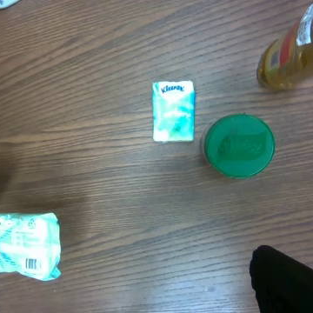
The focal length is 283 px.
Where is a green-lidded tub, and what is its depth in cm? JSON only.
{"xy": [238, 144], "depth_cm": 28.3}
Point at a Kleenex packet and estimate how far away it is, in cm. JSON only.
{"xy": [173, 110], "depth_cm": 35.0}
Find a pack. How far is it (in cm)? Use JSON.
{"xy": [19, 246], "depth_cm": 32.4}
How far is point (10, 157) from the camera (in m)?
0.434
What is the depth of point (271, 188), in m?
0.356
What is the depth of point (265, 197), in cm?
35.8
